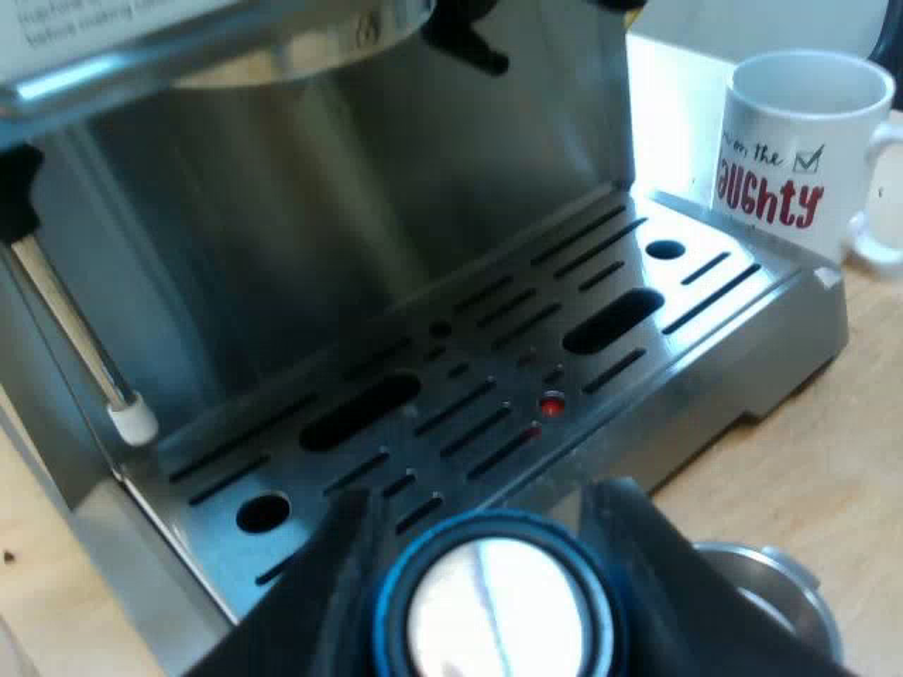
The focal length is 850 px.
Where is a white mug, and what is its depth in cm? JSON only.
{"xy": [804, 154], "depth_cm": 42.3}
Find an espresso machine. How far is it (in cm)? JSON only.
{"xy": [423, 284], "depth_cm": 38.9}
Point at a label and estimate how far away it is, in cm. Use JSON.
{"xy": [71, 28], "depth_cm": 14.3}
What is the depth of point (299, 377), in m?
0.356
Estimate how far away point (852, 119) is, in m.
0.411
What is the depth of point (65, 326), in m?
0.272
